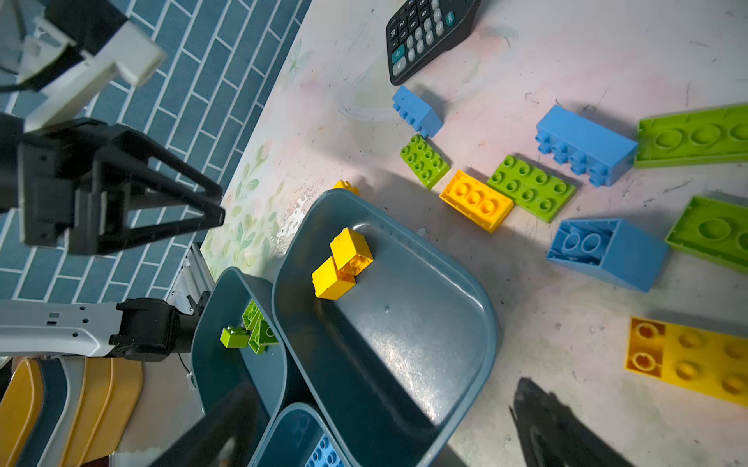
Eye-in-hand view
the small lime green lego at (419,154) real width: 3.1 cm
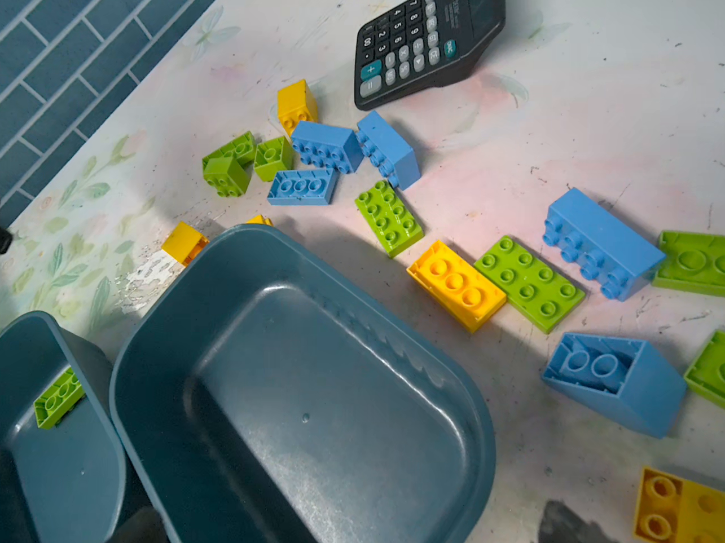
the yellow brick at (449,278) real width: 3.2 cm
